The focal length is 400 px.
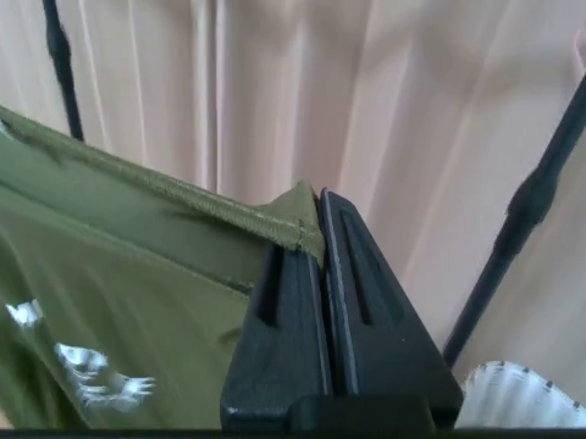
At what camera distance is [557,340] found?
812 mm

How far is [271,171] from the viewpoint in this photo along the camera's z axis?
0.858m

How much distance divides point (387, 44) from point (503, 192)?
314mm

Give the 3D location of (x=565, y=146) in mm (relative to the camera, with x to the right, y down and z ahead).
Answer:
(235, -63, 344)

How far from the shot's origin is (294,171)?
830 mm

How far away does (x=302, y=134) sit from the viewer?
2.537 feet

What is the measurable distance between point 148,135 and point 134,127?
7.0 centimetres

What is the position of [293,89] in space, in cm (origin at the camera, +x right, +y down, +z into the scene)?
(0.0, -24.1, 73.5)

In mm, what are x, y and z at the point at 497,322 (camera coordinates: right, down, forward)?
(426, 216, 832)

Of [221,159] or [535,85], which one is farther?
[221,159]

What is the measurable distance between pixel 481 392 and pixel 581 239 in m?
0.315

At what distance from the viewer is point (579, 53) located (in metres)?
0.532

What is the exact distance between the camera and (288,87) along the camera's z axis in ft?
2.423

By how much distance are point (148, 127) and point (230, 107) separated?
23.2 centimetres

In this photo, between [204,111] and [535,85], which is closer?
[535,85]

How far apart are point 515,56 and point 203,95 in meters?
0.562

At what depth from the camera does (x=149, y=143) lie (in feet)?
3.046

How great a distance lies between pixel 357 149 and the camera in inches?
29.62

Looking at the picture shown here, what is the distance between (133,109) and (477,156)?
748mm

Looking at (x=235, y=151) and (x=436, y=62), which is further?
(x=235, y=151)

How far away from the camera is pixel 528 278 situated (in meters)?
0.761
